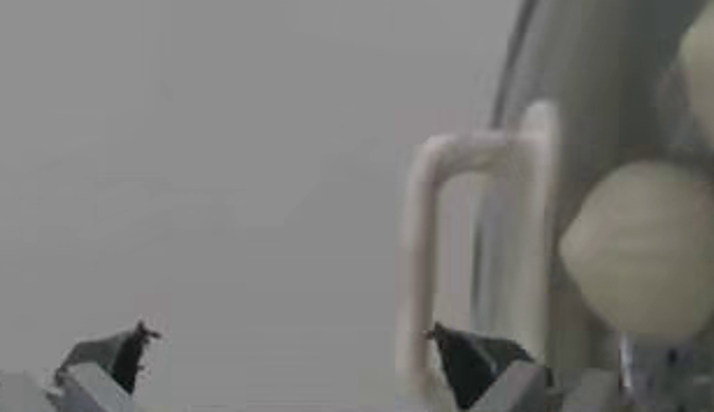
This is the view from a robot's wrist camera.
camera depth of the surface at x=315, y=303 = 21.9 inches
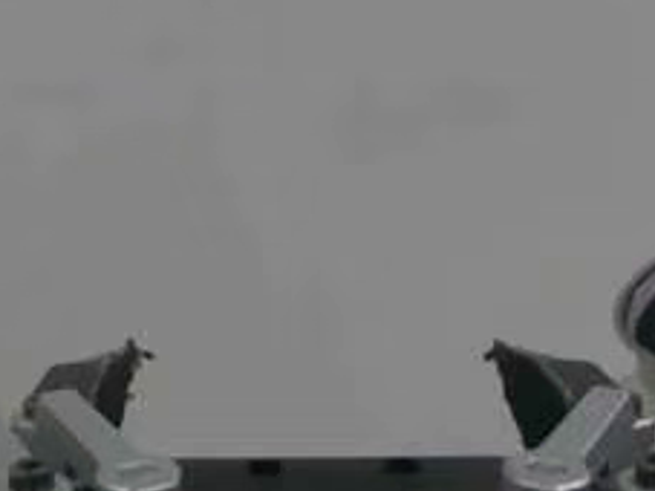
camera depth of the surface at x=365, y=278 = 25.9 inches
